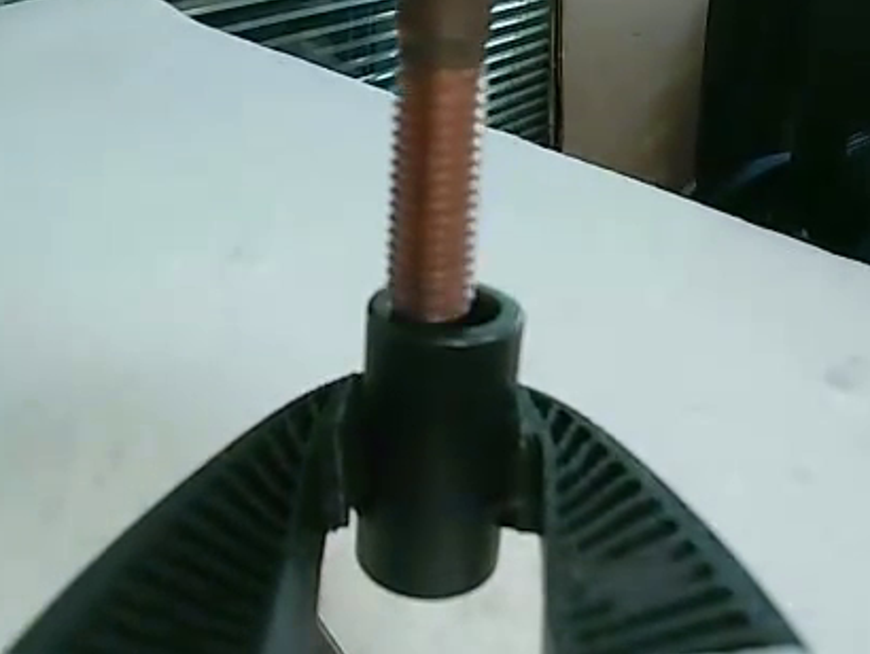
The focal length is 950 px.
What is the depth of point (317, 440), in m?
0.116
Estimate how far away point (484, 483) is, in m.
0.124
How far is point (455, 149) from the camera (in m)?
0.113
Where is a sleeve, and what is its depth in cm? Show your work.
Pixel: (438, 500)
Opposite edges: (346, 442), (520, 442)
Span in pixels = 520 - 346 = 174 px
Physical span ~ 2.3 cm
Depth = focal length * physical span / span in pixels = 950 * 2.3 / 174 = 12.6 cm
